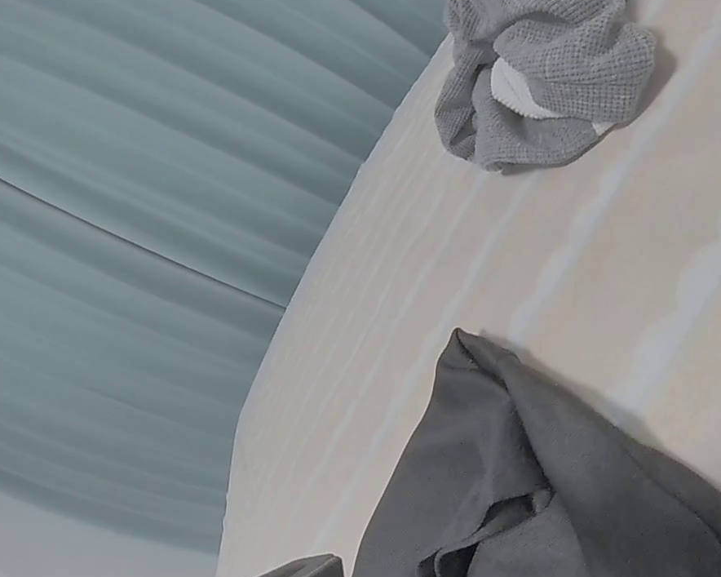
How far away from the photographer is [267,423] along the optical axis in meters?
0.807

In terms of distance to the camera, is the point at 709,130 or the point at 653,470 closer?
the point at 653,470

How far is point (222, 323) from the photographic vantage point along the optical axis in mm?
1642

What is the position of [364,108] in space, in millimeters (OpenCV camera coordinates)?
(-12, -566, 1350)

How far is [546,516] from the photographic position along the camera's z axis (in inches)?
4.90

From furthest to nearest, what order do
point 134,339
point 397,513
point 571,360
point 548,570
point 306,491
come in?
point 134,339 → point 306,491 → point 397,513 → point 571,360 → point 548,570

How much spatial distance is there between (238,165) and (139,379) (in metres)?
0.945

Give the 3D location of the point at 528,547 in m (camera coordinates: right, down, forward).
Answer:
(0.055, 0.094, 0.126)

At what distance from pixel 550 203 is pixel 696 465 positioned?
0.531ft

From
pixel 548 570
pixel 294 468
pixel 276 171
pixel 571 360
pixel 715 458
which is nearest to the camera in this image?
pixel 715 458

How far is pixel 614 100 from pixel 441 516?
0.217m

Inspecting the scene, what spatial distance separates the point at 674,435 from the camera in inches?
3.71

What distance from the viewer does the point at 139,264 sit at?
1.527 meters

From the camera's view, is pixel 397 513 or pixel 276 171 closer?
pixel 397 513

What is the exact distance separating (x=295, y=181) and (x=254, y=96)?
29.5 cm

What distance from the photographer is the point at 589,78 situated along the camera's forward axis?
0.173 metres

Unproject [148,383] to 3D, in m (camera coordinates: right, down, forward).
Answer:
(-0.889, 0.356, 1.737)

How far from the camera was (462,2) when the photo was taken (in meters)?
0.261

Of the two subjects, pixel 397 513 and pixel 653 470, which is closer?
pixel 653 470

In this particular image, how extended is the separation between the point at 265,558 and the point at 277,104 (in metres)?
1.243

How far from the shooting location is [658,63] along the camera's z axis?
0.176 meters

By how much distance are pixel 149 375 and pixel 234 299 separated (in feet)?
1.674

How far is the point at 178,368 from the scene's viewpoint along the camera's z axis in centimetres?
171.1
